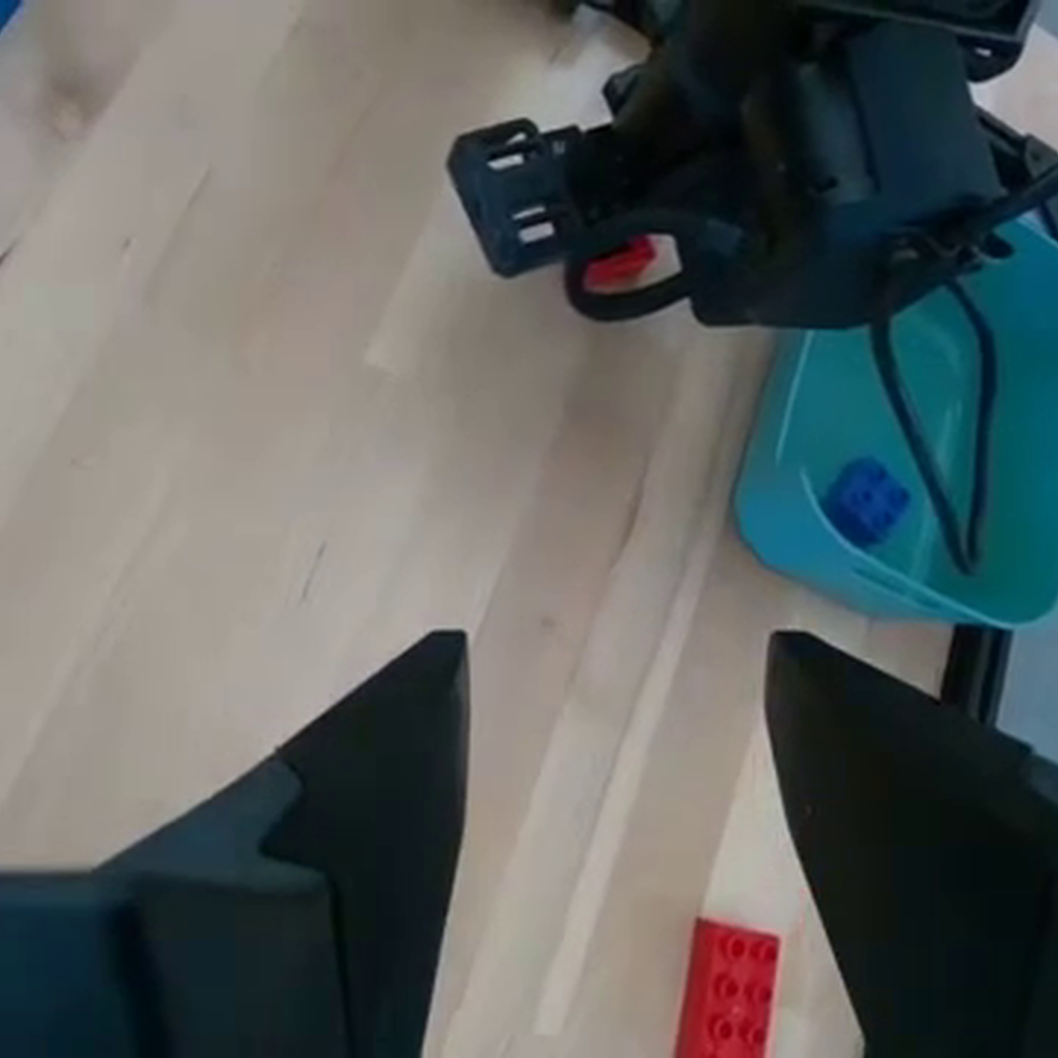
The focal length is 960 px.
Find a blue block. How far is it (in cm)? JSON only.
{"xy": [865, 504], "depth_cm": 47.2}
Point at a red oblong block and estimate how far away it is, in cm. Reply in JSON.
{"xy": [733, 985], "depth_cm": 40.0}
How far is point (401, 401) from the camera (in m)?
0.424
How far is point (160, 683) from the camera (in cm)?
36.6
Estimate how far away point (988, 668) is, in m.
0.489
